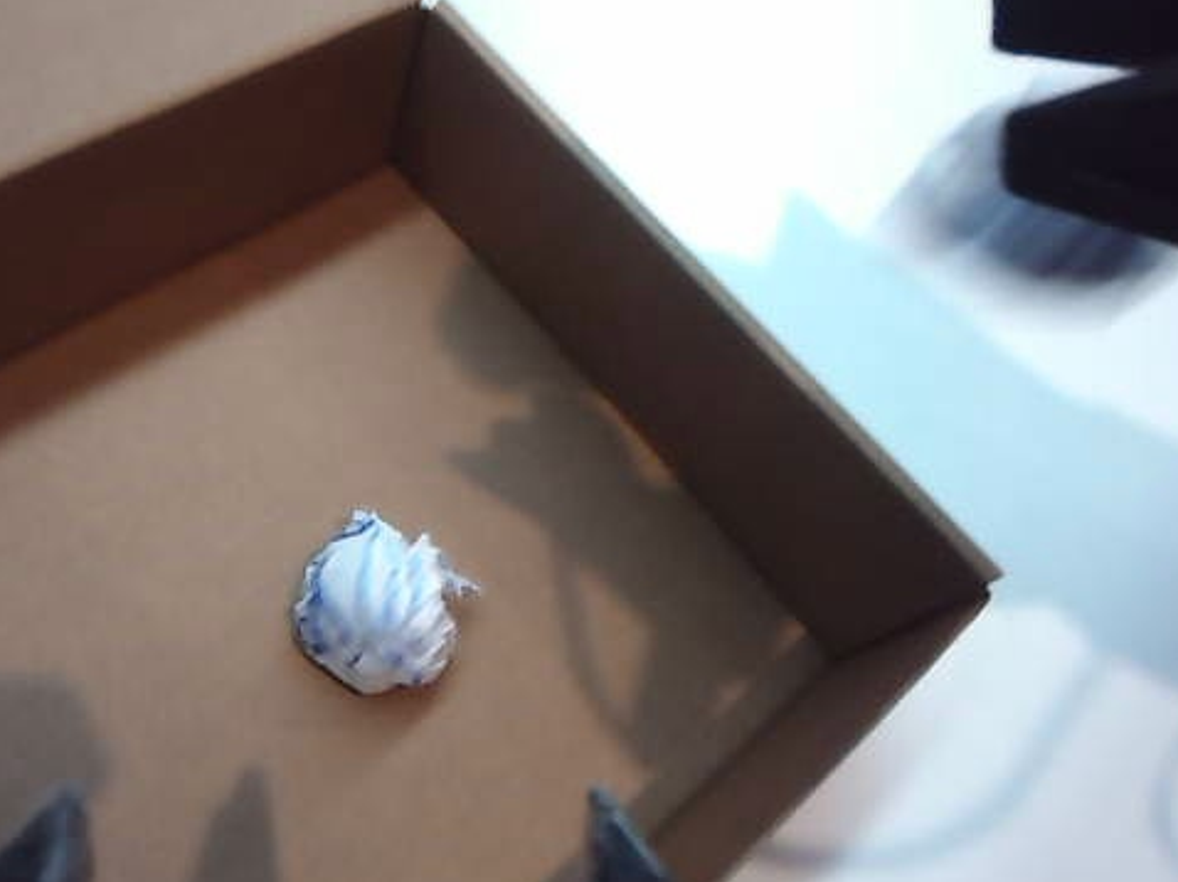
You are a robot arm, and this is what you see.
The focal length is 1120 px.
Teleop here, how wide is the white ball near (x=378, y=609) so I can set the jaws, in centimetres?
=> 3.6 cm
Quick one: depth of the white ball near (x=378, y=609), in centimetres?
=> 23.8 cm
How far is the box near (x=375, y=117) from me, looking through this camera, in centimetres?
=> 30.2 cm
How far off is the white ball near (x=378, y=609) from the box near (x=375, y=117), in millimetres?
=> 136 mm
